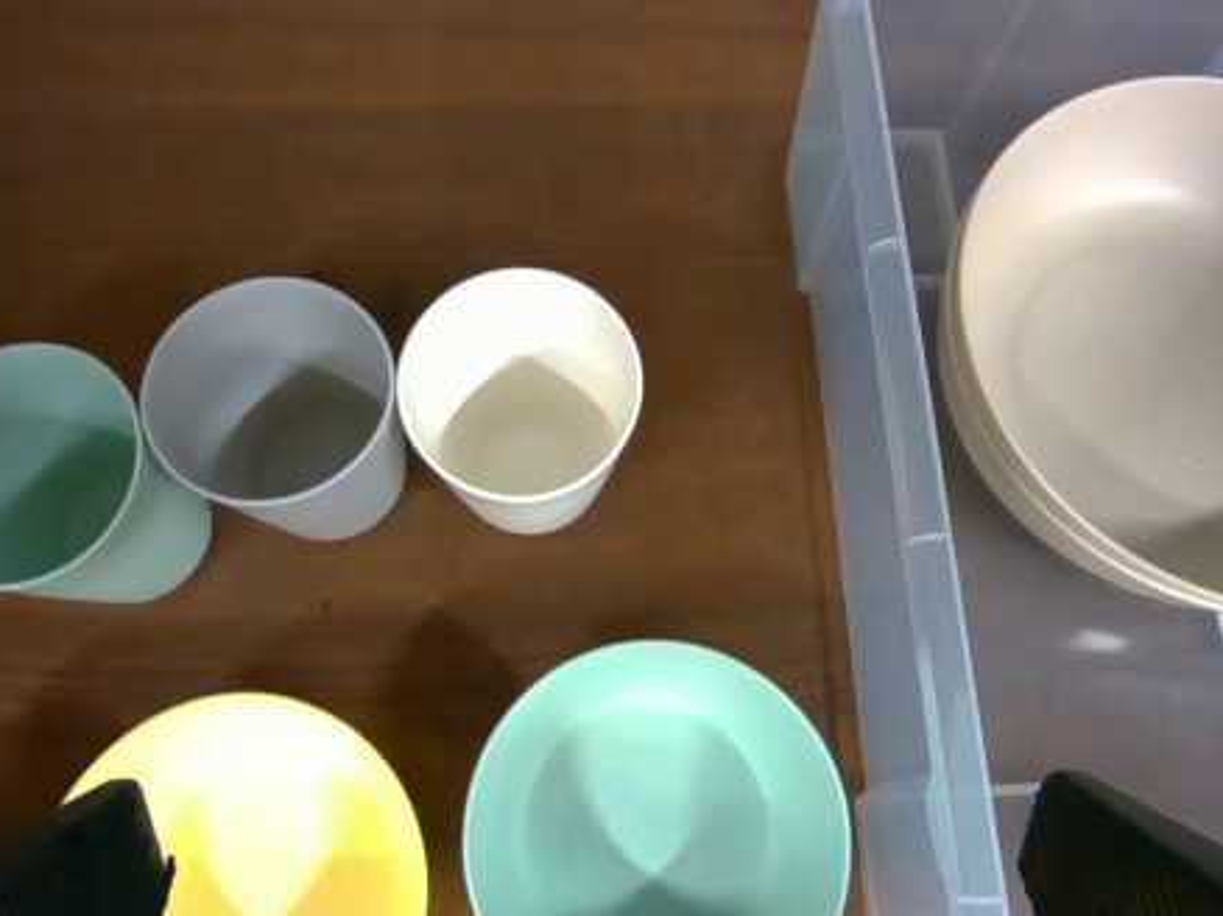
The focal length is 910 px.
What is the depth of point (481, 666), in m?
0.340
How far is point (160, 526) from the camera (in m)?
0.295
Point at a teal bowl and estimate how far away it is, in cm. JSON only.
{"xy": [660, 808], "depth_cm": 32.6}
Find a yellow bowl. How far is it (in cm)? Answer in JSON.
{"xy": [286, 825], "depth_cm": 32.0}
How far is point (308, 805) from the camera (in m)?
0.322
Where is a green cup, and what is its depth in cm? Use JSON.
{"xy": [37, 506], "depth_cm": 32.4}
